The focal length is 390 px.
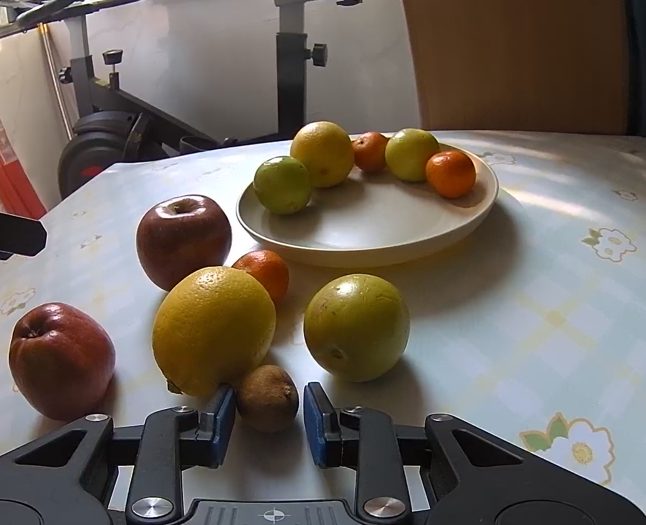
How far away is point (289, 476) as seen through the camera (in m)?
0.138

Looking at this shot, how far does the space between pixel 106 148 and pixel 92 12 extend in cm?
40.5

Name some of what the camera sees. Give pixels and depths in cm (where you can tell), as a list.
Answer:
- big yellow citrus (214, 329): 15.4 cm
- brown kiwi (268, 398): 12.6 cm
- cream plate (372, 242)
- green citrus (357, 334): 15.2 cm

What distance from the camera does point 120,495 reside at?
11.9 centimetres

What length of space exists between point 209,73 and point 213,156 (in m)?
0.741

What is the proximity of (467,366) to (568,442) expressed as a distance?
0.061m

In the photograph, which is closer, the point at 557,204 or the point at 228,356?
the point at 228,356

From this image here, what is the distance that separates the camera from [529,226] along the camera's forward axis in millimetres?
253

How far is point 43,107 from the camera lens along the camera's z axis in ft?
3.441

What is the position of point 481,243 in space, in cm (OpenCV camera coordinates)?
(10.6, -1.4, 24.6)

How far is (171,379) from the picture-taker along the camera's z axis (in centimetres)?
15.7

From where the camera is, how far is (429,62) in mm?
447

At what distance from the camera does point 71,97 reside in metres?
1.112

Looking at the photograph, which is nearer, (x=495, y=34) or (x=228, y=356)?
(x=228, y=356)

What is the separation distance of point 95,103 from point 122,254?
0.836m

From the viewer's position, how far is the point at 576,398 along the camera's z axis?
5.54 inches

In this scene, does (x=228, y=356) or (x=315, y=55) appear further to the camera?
(x=315, y=55)

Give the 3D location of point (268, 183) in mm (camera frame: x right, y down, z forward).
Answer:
(-40, -60, 289)
